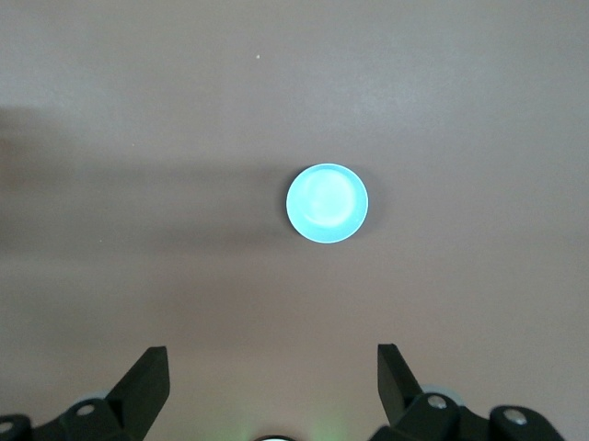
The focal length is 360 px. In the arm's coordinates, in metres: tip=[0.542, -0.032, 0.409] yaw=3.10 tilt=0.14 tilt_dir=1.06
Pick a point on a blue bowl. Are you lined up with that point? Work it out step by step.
Blue bowl: at (327, 203)
Where the gripper would land: (304, 196)
Error right in the image ≈ 0.037 m
Error up in the image ≈ -0.011 m
Image right, in the arm's axes = (cos(yaw), sin(yaw)) = (cos(3.10), sin(3.10)) = (-0.999, 0.042)
Image up, in the arm's axes = (-sin(yaw), cos(yaw)) = (-0.042, -0.999)
Move = error right * image right + error up * image up = 0.037 * (-0.999, 0.042) + (-0.011) * (-0.042, -0.999) = (-0.037, 0.013) m
Goal = tip + move = (0.542, -0.032) + (-0.037, 0.013) = (0.505, -0.019) m
Distance to move = sqrt((-0.037)^2 + 0.013^2) = 0.039 m
Lined up (within 0.02 m)? 0.039 >= 0.02, so no
